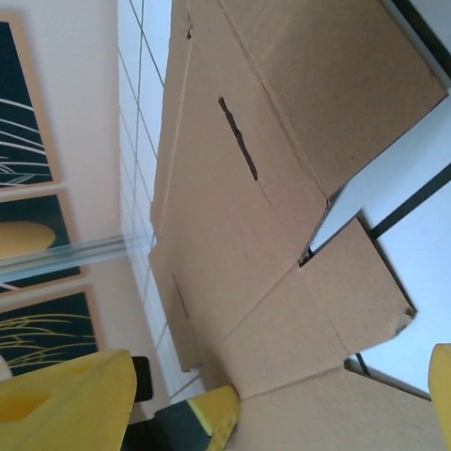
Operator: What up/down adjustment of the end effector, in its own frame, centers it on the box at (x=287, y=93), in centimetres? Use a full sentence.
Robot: The gripper's vertical error to the box at (x=287, y=93), expressed in its own frame, is 5 cm up.
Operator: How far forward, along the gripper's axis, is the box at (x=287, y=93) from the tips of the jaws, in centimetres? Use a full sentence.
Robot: The approach-axis offset between the TCP and the box at (x=287, y=93) is 11 cm.
